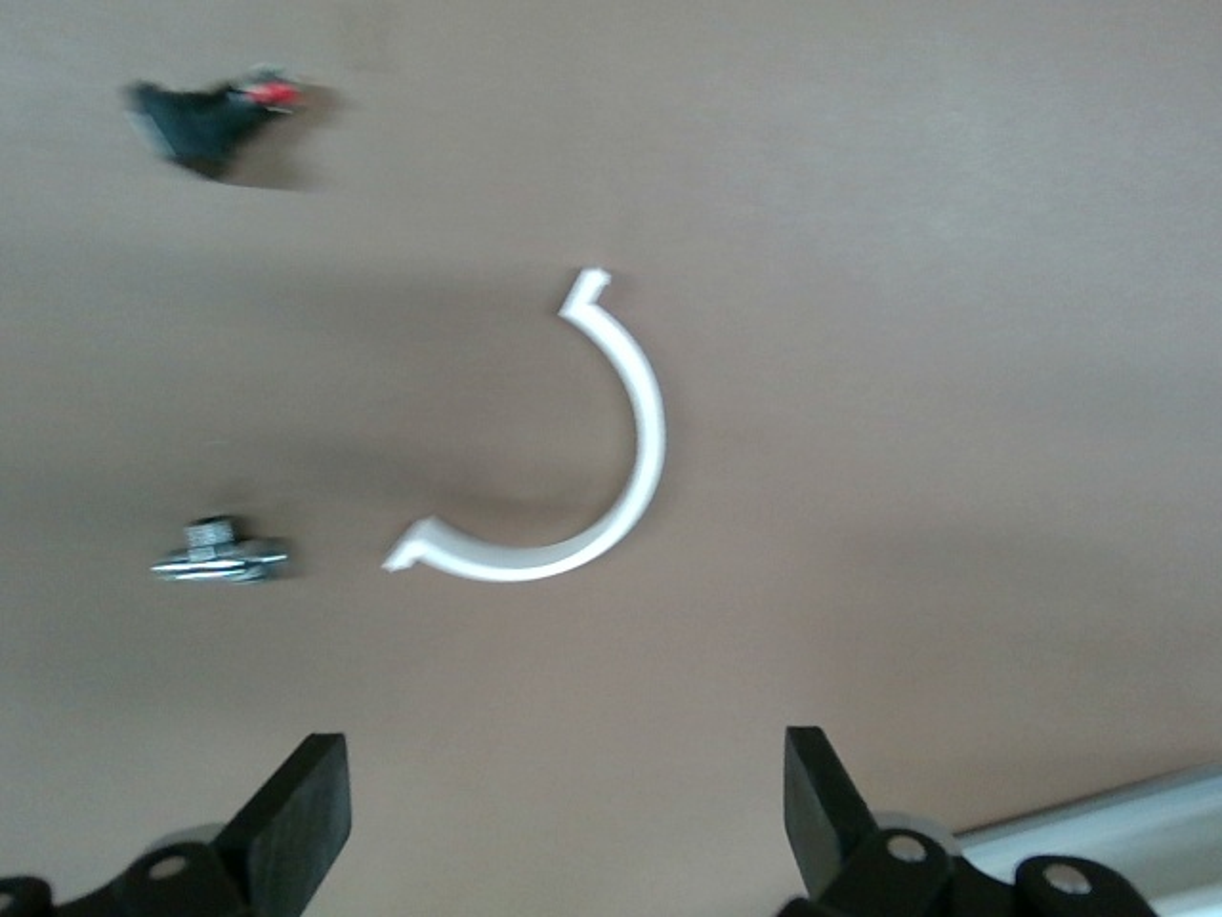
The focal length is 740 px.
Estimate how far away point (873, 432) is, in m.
0.397
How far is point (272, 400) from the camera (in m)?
0.397
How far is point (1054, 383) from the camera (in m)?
0.387
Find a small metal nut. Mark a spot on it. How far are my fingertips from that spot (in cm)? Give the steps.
Where the fingertips would meet: at (570, 746), depth ≈ 16.4 cm
Small metal nut: at (220, 554), depth ≈ 41.2 cm
Forward = object depth - fingertip depth = 41.2 - 16.4 = 24.8 cm
Right of the fingertips ≈ -21.2 cm
Down from the fingertips ≈ -1.3 cm
Total distance = sqrt(forward^2 + right^2 + down^2) = sqrt(24.8^2 + (-21.2)^2 + (-1.3)^2) = 32.7 cm
